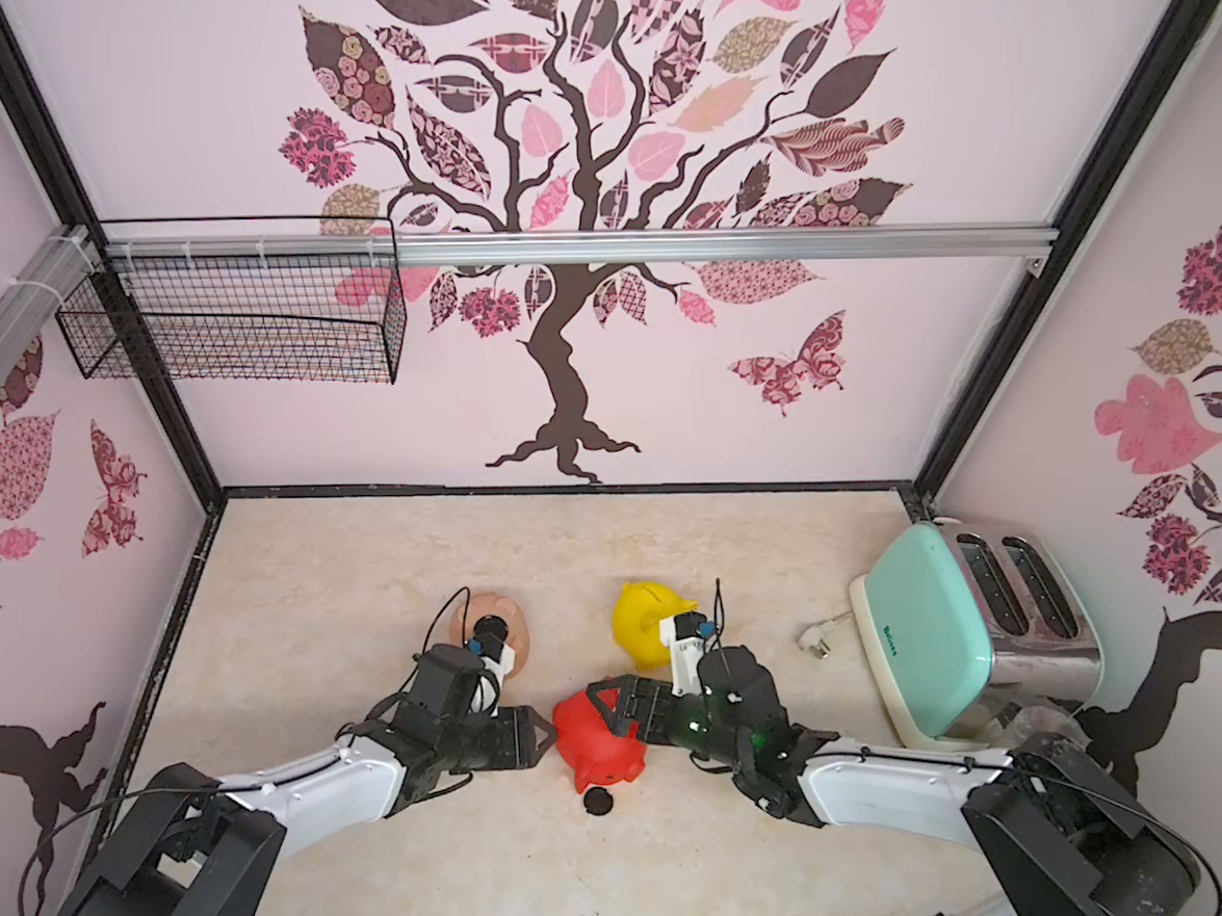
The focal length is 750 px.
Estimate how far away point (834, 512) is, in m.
1.231
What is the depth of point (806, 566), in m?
1.142
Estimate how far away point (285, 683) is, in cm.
100.2
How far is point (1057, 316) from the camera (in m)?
0.994
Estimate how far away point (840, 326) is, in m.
1.085
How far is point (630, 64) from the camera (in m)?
0.811
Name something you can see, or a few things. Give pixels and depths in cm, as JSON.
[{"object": "white toaster plug", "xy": [814, 638], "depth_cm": 102.9}, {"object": "black wire basket", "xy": [343, 323], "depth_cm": 83.2}, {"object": "mint green toaster", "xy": [966, 628], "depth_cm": 84.8}]
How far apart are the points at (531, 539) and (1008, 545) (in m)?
0.641
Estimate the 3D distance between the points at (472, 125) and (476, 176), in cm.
5.7
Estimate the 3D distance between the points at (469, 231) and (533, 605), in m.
0.507
